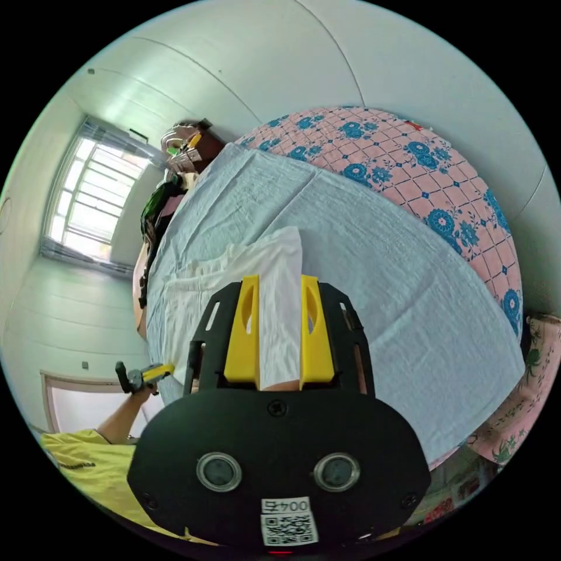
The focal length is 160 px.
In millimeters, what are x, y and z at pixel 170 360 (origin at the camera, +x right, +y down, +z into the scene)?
(-435, 295, 513)

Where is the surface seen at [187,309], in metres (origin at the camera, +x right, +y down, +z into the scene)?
(-0.313, 0.080, 0.490)

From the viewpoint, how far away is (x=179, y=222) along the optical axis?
70.4 cm

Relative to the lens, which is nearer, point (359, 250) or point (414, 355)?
point (414, 355)

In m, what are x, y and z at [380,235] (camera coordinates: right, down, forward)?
(0.170, -0.086, 0.245)

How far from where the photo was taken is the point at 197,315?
17.87 inches

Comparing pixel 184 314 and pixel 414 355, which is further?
pixel 184 314

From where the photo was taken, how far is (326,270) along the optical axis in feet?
0.940

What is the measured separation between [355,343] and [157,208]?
2.043 meters

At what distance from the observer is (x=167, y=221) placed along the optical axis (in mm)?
1454

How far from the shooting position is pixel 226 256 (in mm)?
416

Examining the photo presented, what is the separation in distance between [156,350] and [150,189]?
11.757 ft

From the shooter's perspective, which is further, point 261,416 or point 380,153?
point 380,153

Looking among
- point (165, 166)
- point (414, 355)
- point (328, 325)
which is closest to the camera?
point (328, 325)

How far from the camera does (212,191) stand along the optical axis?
58.7 cm

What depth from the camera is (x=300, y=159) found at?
0.379 metres

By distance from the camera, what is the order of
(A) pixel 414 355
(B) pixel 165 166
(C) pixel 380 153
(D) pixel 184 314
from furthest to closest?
(B) pixel 165 166 > (D) pixel 184 314 > (C) pixel 380 153 > (A) pixel 414 355

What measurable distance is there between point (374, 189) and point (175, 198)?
6.118ft

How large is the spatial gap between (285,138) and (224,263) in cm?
48.7

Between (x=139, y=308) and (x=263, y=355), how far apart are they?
2.525m

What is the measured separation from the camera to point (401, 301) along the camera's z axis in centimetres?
21.1

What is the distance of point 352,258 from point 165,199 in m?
1.936

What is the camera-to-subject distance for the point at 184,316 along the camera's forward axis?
0.495 m
